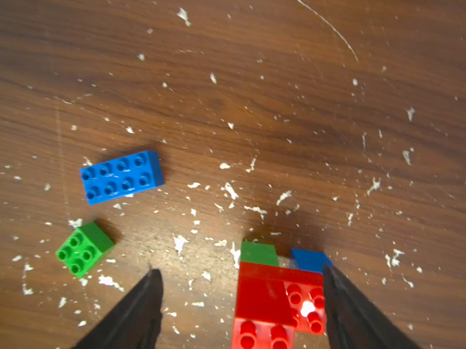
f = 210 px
[request] Roughly how far is the long blue lego brick near column 128, row 174 from the green leg brick near column 88, row 243 in the actual scene?
A) 4.1 inches
B) 2.7 inches
[reply] B) 2.7 inches
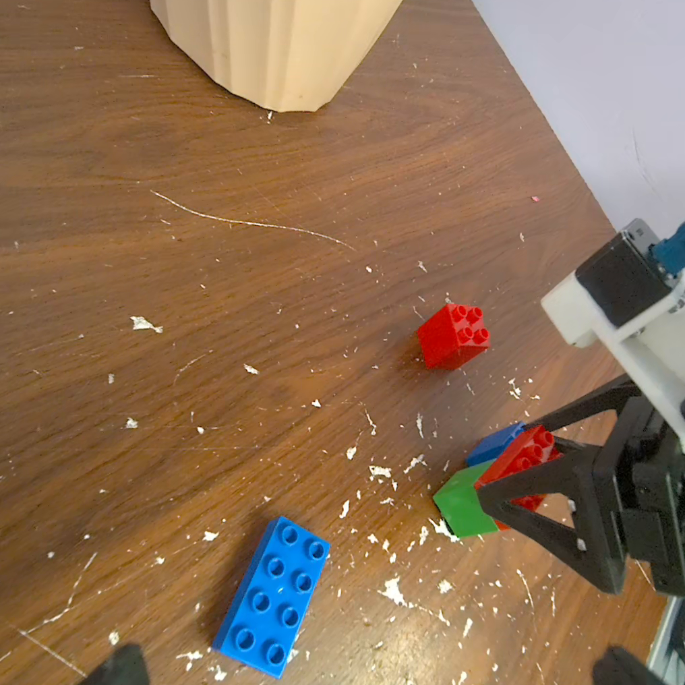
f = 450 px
[request] Roughly how far is the long blue brick near column 268, row 609 from the beige flower pot near column 278, row 24 in the actual scene?
A) 19.8 inches
B) 31.3 inches
C) 49.4 inches
D) 12.5 inches
[reply] D) 12.5 inches
